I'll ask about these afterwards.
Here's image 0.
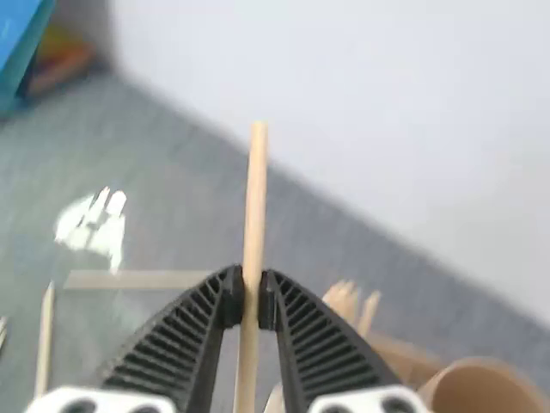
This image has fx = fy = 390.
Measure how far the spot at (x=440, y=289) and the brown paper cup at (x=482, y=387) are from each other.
Looks like 21.3 centimetres.
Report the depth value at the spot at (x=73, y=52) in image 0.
I'd say 57.6 centimetres.
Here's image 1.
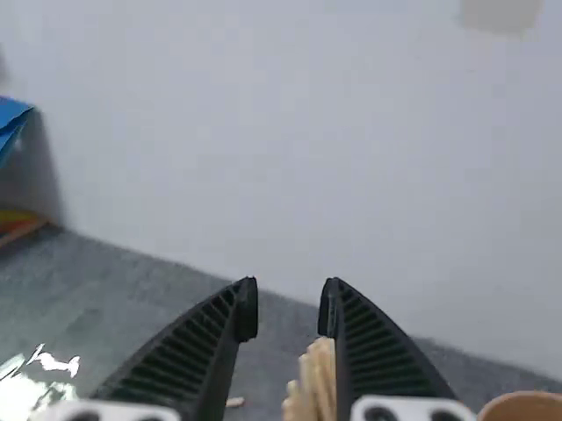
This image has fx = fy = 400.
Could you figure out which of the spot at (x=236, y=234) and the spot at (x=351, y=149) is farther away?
The spot at (x=236, y=234), I'd say.
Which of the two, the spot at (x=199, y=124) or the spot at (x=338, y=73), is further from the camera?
It's the spot at (x=199, y=124).
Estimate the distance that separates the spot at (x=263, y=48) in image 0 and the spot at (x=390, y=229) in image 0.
Close to 25.9 centimetres.
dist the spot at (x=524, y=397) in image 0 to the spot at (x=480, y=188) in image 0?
Roughly 22.4 centimetres in a straight line.
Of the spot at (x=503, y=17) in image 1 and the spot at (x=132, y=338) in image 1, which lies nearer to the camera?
That's the spot at (x=503, y=17) in image 1.
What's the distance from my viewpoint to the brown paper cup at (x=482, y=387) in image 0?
Close to 23.9 centimetres.
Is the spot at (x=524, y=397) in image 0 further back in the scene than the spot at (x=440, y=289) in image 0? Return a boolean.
False
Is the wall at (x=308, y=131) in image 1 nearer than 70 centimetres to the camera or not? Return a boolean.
True
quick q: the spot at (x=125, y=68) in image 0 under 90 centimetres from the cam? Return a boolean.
True
